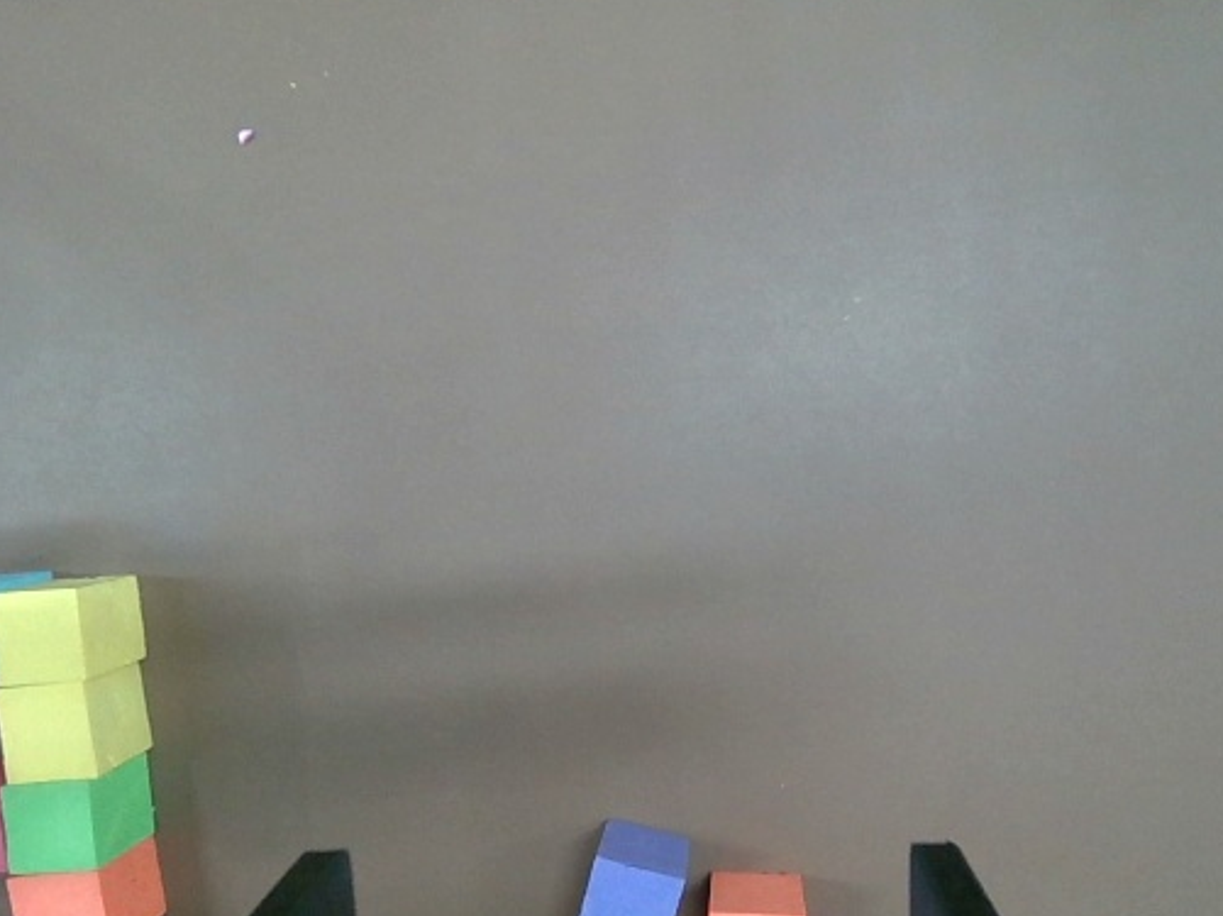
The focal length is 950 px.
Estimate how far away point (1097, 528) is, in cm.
62.2
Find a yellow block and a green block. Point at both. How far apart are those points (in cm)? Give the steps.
Yellow block: pixel (64, 631), depth ≈ 58.2 cm
Green block: pixel (69, 826), depth ≈ 59.5 cm
Offset in the image plane ≈ 12.6 cm
Depth offset = 59.5 - 58.2 = 1.3 cm
Straight-line distance = √(offset in the image plane² + depth offset²) = √(12.6² + 1.3²) = 12.7 cm
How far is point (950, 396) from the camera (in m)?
0.618
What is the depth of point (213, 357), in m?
0.631
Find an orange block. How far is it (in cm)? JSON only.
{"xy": [69, 914], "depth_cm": 60.1}
